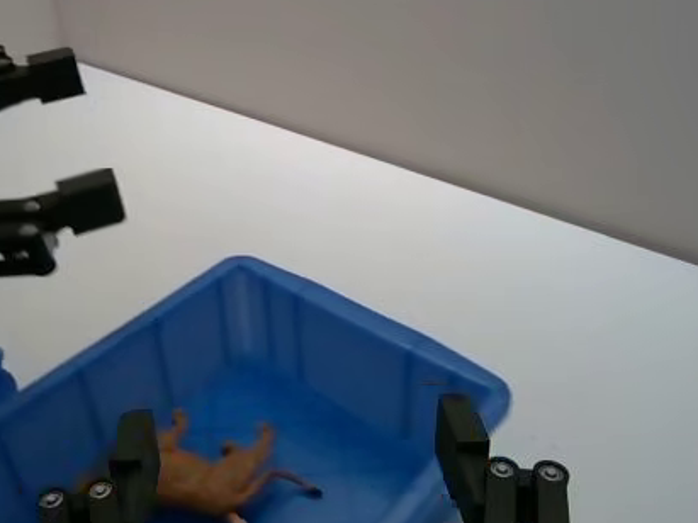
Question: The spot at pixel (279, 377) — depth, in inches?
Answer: 15.9

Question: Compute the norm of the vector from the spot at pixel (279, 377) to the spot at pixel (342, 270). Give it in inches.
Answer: 4.8

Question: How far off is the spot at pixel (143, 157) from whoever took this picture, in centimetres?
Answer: 64.9

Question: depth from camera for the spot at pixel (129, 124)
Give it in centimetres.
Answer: 70.5

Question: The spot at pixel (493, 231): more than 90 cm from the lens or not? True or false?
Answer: false

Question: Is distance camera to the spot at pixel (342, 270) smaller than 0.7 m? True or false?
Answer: true

